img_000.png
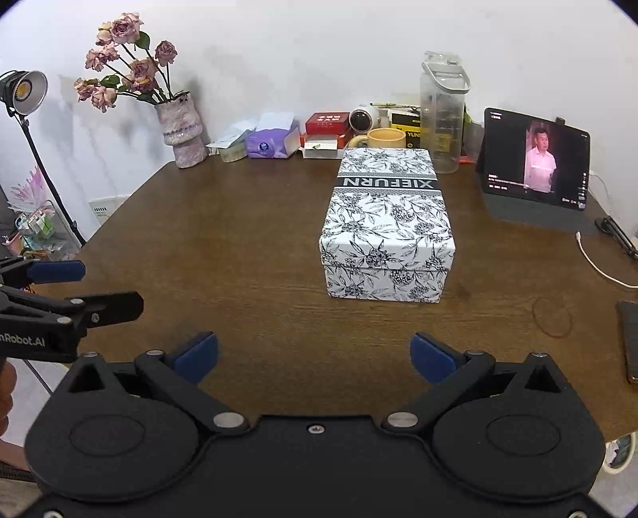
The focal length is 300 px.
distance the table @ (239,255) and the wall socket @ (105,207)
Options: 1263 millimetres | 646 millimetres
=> 1263 millimetres
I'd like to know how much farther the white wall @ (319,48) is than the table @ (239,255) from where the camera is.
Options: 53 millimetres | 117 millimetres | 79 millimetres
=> 117 millimetres
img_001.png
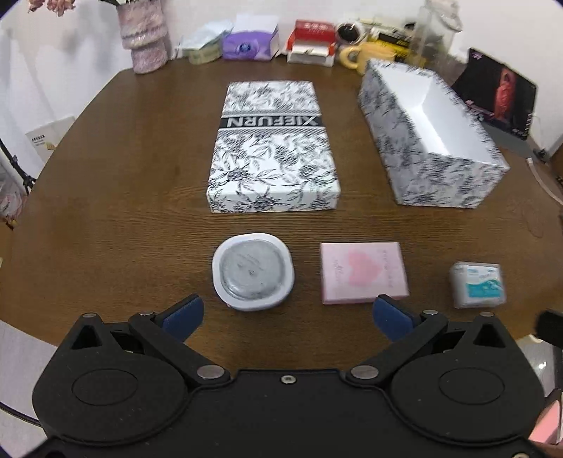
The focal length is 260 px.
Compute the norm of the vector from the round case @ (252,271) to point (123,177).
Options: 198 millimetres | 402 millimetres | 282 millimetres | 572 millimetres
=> 282 millimetres
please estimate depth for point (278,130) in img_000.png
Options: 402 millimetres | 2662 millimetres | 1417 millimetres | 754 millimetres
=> 754 millimetres
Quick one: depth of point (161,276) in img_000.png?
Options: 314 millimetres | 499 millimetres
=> 499 millimetres
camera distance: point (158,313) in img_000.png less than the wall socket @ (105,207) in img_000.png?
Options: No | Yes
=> Yes
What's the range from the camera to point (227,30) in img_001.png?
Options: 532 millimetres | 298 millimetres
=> 532 millimetres
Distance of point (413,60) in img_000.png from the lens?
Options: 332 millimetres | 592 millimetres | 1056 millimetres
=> 592 millimetres
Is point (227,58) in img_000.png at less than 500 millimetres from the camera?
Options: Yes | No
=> No
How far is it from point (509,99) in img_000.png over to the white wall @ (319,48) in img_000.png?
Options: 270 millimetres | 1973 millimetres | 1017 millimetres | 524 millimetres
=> 524 millimetres
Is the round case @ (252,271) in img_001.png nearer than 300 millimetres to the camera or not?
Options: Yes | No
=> Yes
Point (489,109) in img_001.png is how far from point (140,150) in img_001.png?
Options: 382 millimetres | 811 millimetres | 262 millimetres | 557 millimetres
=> 811 millimetres
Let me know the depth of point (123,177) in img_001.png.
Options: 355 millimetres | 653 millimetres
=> 355 millimetres
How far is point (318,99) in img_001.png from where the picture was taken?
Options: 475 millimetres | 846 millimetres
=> 475 millimetres
